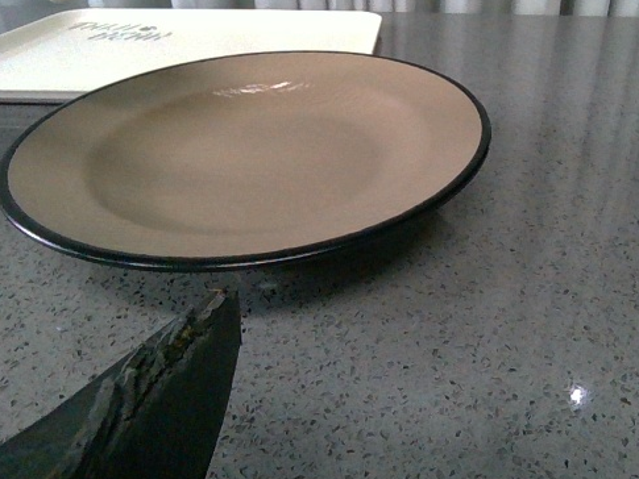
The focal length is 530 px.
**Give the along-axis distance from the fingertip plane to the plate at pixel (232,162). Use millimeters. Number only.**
182

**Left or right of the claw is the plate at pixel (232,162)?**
left

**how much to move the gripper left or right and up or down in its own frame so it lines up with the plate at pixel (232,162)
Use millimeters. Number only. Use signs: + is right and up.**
-101, -65

